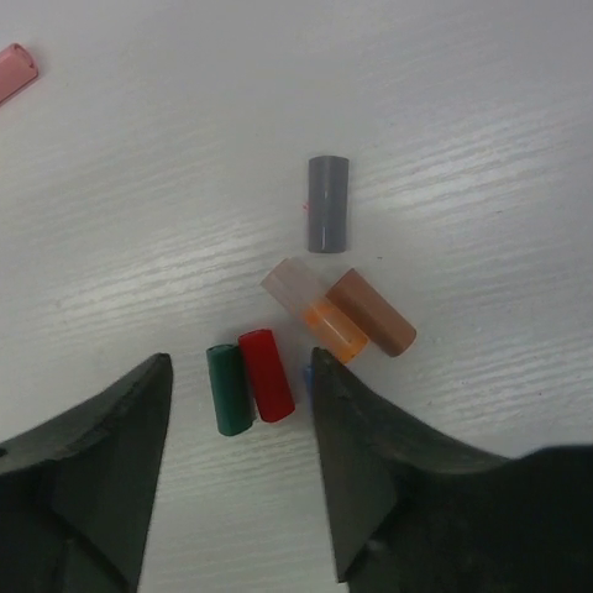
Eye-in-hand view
Input: The pink-ended pen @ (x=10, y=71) within 30cm of the fingers' ends? Return a boolean.
Output: True
Input: Robot, how far forward along the gripper's axis is the red cap @ (x=257, y=345) from your fingertips?
Output: Approximately 1.3cm.
Input: What lateral correction lines the TCP up with the brown cap @ (x=352, y=295)?
Output: 3.5cm to the right.
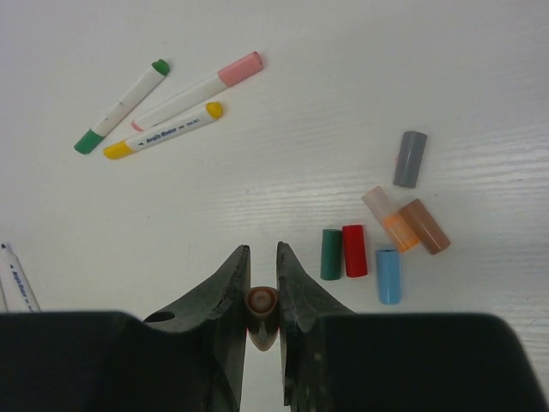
Input: The blue cap @ (x=388, y=259) within 10cm of the fingers' ends? Return a boolean.
Output: True
Input: Robot, how far forward along the gripper's axis is the red cap @ (x=353, y=233) from your fingertips?
Output: Approximately 3.4cm.
Input: What lateral correction lines the TCP up with the pink pen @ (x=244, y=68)?
Output: 1.5cm to the left.
